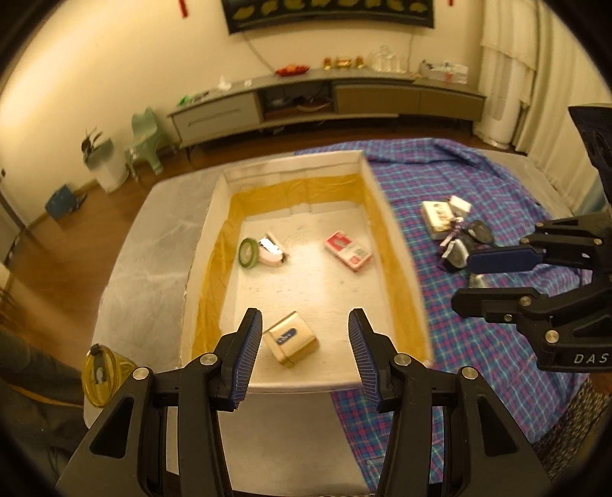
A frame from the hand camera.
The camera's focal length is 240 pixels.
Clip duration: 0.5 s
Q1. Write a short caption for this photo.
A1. Gripper over a tape-lined box of small items

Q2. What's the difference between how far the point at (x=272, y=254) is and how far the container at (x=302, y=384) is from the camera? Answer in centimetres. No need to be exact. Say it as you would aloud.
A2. Nineteen centimetres

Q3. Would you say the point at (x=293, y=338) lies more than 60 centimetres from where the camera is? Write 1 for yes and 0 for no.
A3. 0

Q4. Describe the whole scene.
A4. Black gripper jaws reach over a table in a living room, where a shallow white box lined with yellowish tape holds a few small items. A plaid cloth with more small objects lies to the right. Behind the table are a low TV cabinet, a wall-mounted screen, a small green chair and a potted plant.

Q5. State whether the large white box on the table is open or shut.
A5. Open at the top

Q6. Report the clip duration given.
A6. The clip duration is 0.5 s.

